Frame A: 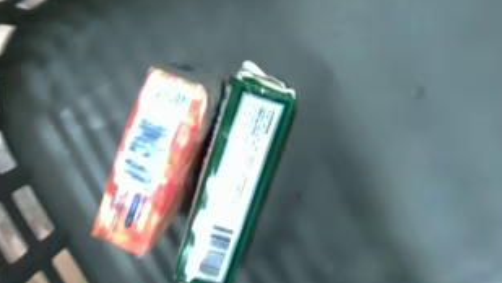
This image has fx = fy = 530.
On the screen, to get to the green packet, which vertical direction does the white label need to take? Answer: up
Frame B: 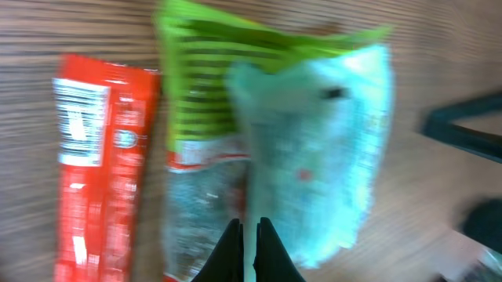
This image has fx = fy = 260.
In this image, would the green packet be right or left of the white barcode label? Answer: right
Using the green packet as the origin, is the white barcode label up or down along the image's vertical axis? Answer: down
